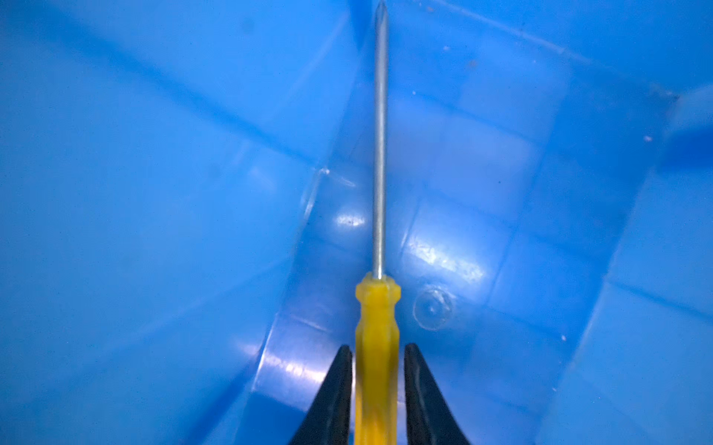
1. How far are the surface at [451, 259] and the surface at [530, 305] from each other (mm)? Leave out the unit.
38
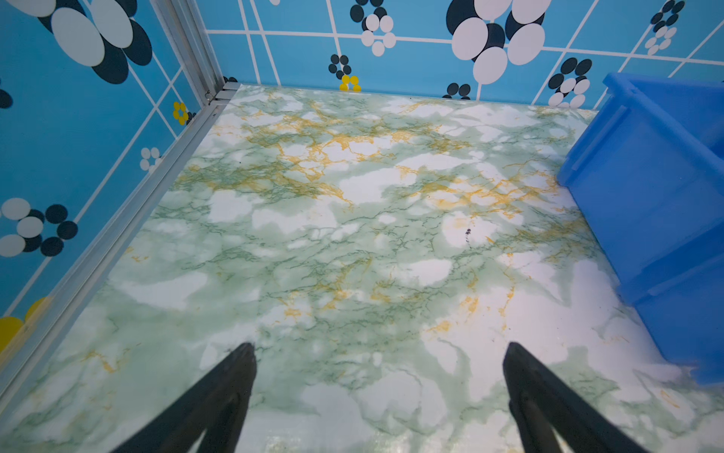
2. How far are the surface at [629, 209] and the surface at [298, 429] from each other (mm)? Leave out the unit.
316
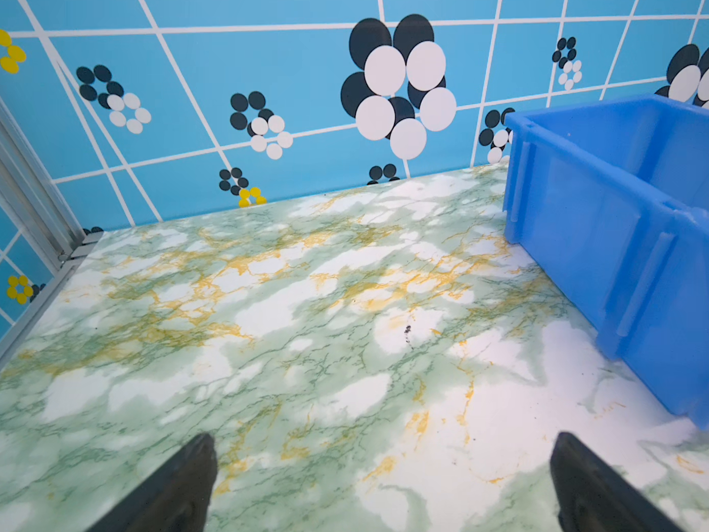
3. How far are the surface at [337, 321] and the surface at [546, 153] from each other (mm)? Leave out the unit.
208
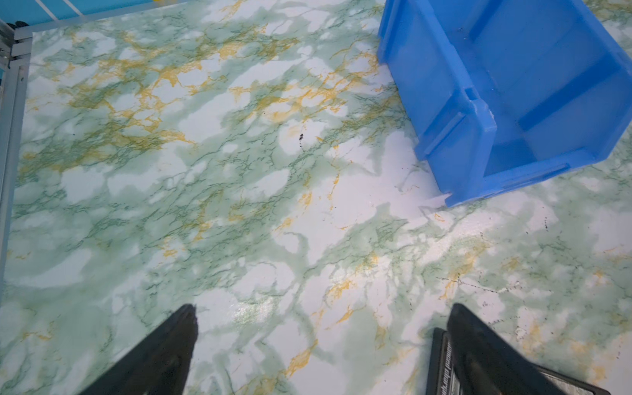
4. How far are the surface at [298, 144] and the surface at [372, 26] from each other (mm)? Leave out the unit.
202
